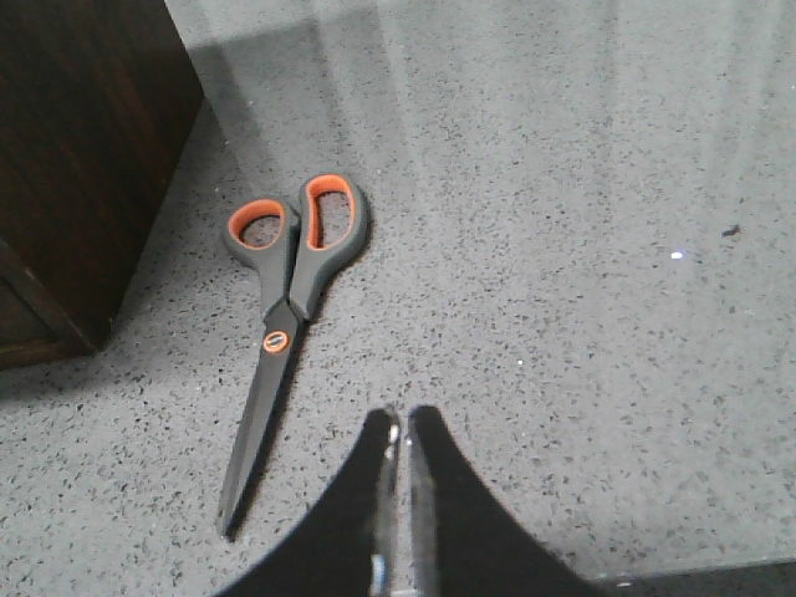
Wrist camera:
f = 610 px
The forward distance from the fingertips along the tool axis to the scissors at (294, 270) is 18.3 centimeters.
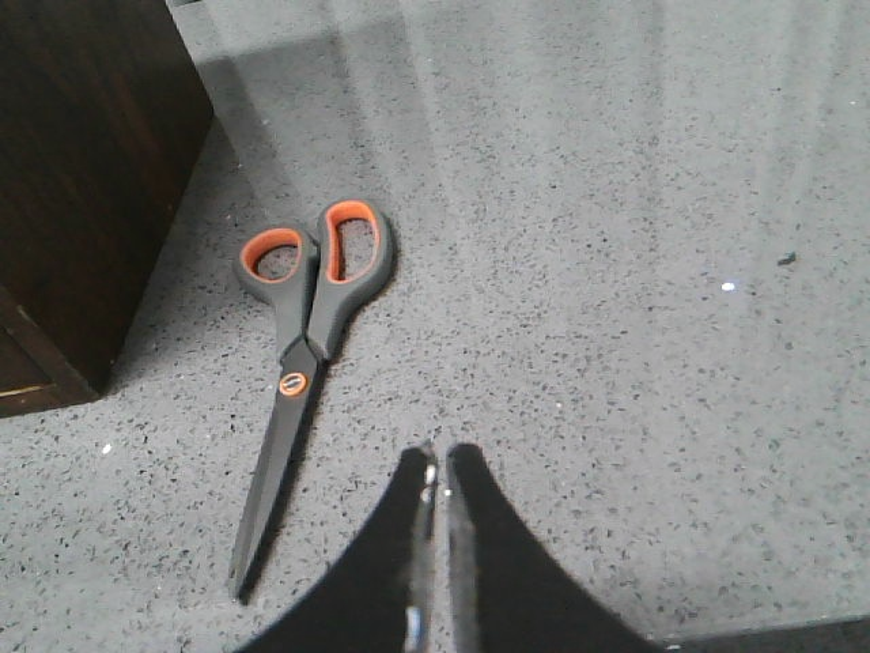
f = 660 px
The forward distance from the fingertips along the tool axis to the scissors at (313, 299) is 18.7 centimeters.
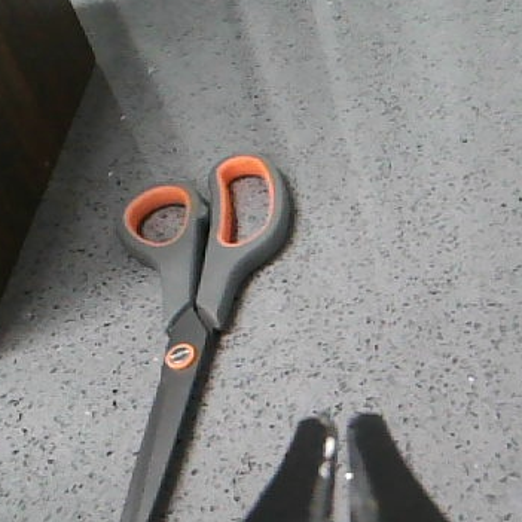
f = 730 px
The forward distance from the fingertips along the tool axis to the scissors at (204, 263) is 17.8 centimeters.
